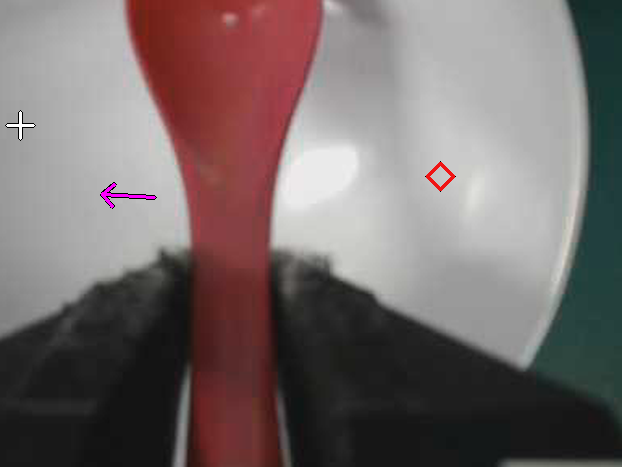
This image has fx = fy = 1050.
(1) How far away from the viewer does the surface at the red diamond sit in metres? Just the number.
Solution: 0.220
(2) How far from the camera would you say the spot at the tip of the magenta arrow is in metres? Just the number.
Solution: 0.242
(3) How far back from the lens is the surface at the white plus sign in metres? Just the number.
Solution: 0.236
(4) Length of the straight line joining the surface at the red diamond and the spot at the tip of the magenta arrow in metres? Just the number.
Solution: 0.078
